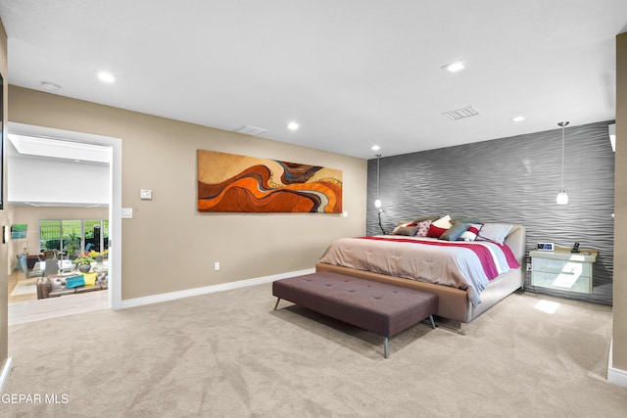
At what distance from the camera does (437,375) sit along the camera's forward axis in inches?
84.0

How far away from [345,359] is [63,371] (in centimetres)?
210

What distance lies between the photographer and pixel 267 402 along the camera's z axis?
1.81 m

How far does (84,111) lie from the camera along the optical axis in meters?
3.32

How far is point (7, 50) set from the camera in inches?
88.8

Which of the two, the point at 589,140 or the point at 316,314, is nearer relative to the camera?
the point at 316,314

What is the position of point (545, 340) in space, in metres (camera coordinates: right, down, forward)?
(2.16, 1.22, 2.74)

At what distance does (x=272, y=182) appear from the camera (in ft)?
16.5

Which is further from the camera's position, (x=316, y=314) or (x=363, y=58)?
(x=316, y=314)

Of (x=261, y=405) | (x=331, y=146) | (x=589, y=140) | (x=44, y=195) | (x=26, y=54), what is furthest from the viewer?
(x=44, y=195)

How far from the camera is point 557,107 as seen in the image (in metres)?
3.38

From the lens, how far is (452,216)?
209 inches

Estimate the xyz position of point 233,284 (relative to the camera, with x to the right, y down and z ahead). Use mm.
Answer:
(-1232, 1164, 4547)

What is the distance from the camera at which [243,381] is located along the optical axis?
6.68 feet

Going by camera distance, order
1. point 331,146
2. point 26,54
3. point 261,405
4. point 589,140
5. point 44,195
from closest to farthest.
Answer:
1. point 261,405
2. point 26,54
3. point 589,140
4. point 331,146
5. point 44,195

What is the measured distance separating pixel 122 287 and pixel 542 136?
20.0 ft

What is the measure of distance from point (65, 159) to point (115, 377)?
623 cm

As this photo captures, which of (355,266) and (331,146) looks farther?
(331,146)

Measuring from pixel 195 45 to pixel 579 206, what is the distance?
5047 millimetres

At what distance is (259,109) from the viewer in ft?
11.7

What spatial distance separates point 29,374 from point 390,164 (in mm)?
6009

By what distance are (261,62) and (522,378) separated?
10.3 feet

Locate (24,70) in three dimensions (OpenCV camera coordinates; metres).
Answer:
(-2.57, -1.23, 2.62)
